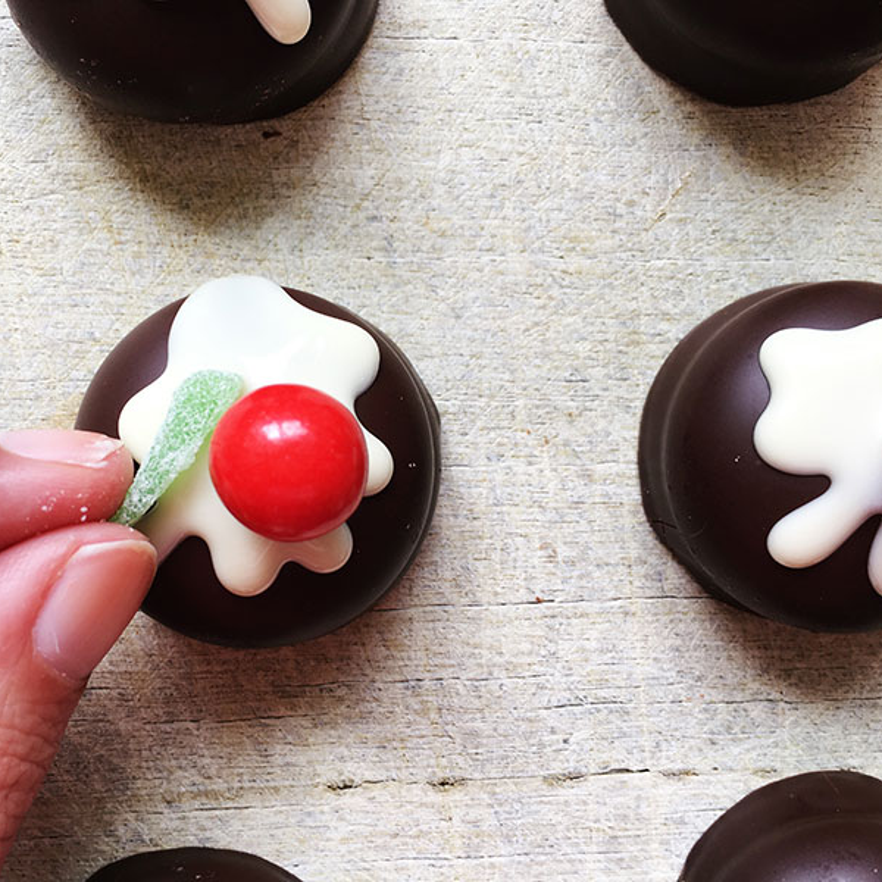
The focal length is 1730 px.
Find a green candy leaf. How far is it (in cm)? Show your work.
Pixel: (180, 438)
Opposite edges: (122, 522), (224, 371)
Span in pixels = sqrt((224 - 122)^2 + (522 - 371)^2) = 182 px
Actual span ≈ 2.2 cm
Distance = focal length * actual span / span in pixels = 1730 * 2.2 / 182 = 20.9 cm
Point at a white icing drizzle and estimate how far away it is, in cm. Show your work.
Pixel: (259, 359)
Opposite edges: (227, 585), (271, 282)
Span in pixels = sqrt((271 - 227)^2 + (585 - 282)^2) = 306 px
Actual span ≈ 3.8 cm
Distance = focal length * actual span / span in pixels = 1730 * 3.8 / 306 = 21.5 cm
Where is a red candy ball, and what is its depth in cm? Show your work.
Pixel: (288, 462)
Opposite edges: (222, 416), (355, 507)
Span in pixels = sqrt((355 - 222)^2 + (507 - 416)^2) = 161 px
Actual span ≈ 1.8 cm
Distance = focal length * actual span / span in pixels = 1730 * 1.8 / 161 = 19.3 cm
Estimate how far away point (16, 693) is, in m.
0.202
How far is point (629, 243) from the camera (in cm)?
24.3
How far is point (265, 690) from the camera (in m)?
0.240
